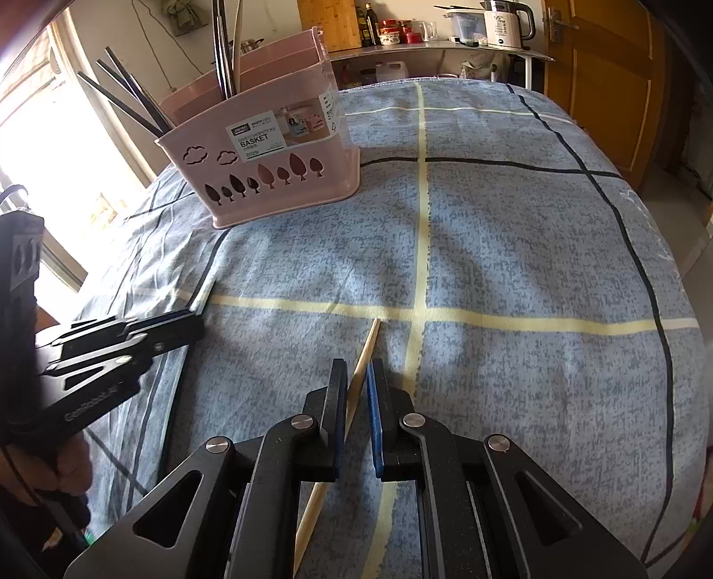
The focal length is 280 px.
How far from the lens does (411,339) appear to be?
0.431ft

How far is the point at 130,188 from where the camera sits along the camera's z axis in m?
1.10

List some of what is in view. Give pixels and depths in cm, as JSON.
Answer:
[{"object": "blue checked cloth", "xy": [513, 232], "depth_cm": 14.8}, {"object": "pink basket", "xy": [276, 178], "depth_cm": 19.9}, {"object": "pale wooden chopstick", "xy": [363, 356], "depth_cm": 13.0}]

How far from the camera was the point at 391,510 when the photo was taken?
0.09 metres

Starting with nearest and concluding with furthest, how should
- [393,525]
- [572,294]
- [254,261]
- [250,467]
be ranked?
[250,467] < [393,525] < [572,294] < [254,261]

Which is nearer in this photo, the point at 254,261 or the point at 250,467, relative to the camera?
the point at 250,467

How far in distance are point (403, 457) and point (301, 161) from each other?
0.649ft

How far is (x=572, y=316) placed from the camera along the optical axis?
112 mm

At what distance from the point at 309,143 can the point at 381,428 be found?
183 millimetres

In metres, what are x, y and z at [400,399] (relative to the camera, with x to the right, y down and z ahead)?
(0.017, 0.036, 0.094)

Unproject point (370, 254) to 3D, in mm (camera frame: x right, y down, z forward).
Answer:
(10, -27, 166)

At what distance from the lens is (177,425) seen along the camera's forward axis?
135mm

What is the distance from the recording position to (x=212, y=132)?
0.15 meters

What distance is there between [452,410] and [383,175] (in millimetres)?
185

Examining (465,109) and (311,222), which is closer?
(311,222)

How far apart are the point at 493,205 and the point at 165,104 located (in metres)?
0.29

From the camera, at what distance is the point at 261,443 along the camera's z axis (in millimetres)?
68

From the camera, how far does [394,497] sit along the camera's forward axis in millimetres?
93
